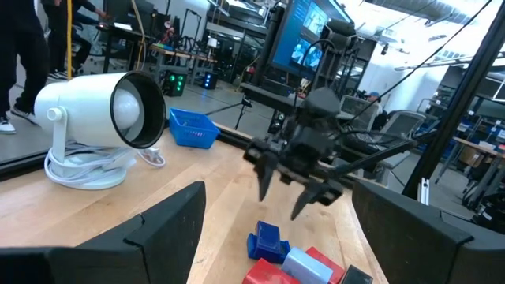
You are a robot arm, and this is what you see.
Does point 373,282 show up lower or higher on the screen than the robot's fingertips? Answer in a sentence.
Point 373,282 is lower in the picture.
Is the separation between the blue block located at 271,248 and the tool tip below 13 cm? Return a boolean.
False
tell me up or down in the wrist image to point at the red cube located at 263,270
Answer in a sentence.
To aim directly at the red cube located at 263,270, the end effector must shift, in its own camera frame, down.
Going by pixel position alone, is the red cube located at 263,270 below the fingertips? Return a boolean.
True.
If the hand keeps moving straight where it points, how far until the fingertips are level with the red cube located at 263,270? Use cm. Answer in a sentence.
Along the gripper's pointing direction, the red cube located at 263,270 lies ahead of the fingertips by 13.2 cm.
